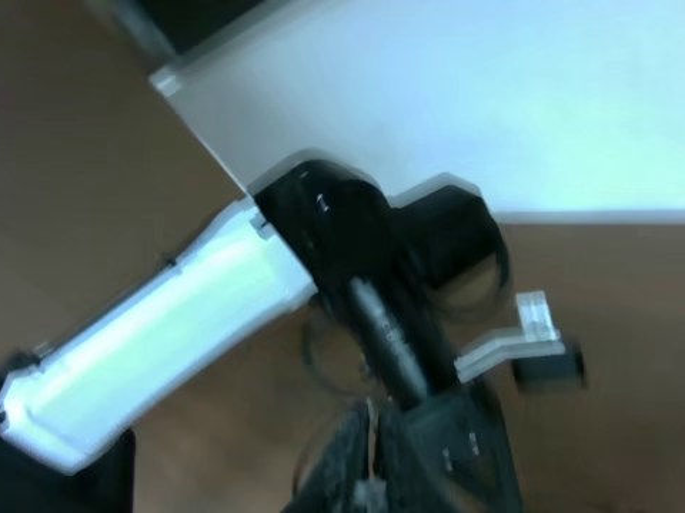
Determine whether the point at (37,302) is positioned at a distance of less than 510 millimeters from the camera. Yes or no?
No.
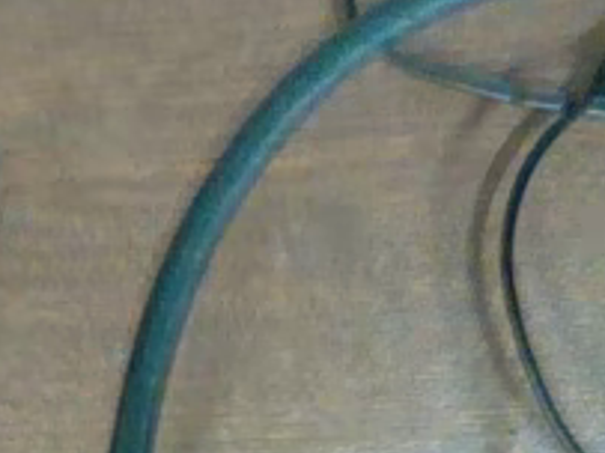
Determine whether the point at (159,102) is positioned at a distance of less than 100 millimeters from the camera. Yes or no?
No.
